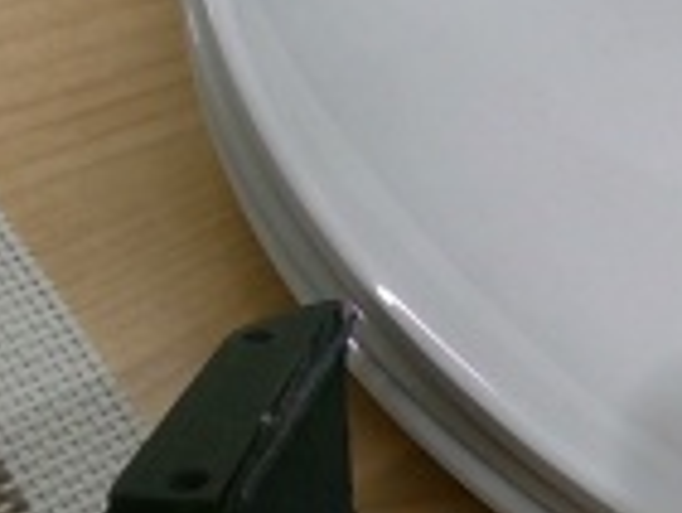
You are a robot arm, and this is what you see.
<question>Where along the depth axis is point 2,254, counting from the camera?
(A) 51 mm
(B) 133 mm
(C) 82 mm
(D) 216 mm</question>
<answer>B</answer>
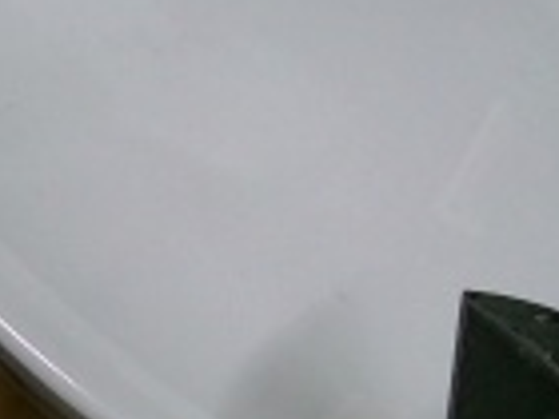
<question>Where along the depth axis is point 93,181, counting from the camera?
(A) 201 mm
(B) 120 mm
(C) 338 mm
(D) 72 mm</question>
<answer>B</answer>
